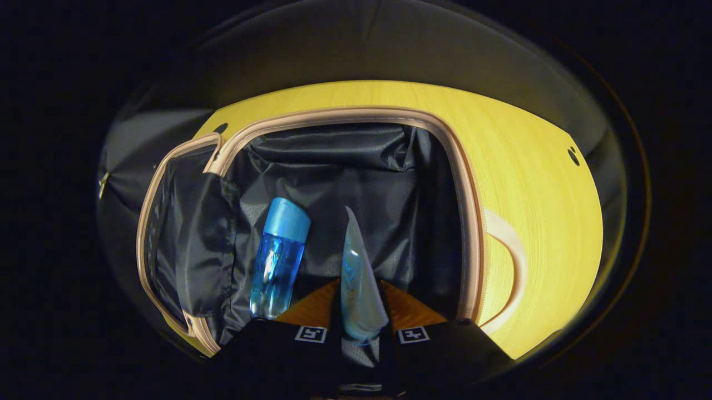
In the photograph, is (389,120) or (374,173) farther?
(374,173)

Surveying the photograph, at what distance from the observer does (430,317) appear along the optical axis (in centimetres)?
7.5

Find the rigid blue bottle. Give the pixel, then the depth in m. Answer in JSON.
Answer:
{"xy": [277, 255], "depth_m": 0.139}

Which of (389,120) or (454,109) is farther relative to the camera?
(454,109)

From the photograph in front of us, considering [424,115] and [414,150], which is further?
[414,150]

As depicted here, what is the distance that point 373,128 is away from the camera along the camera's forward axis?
0.149m

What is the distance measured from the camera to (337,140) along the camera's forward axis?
15.9 centimetres

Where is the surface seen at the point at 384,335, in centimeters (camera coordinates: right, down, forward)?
(1.3, 7.2, 6.4)

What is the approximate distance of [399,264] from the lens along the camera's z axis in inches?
5.65

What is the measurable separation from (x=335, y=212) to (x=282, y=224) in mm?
54

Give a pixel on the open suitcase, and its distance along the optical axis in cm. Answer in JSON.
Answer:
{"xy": [464, 222], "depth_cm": 10.1}

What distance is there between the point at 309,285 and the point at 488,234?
0.664 ft

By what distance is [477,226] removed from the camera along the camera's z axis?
93mm

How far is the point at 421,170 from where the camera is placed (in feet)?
0.537

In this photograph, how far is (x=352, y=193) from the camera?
17.7cm

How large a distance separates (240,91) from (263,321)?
1.594ft

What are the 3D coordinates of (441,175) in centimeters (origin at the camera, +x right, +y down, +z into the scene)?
(7.0, -2.8, 13.3)

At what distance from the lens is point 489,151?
0.648 feet

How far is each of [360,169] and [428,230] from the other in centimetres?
9.8
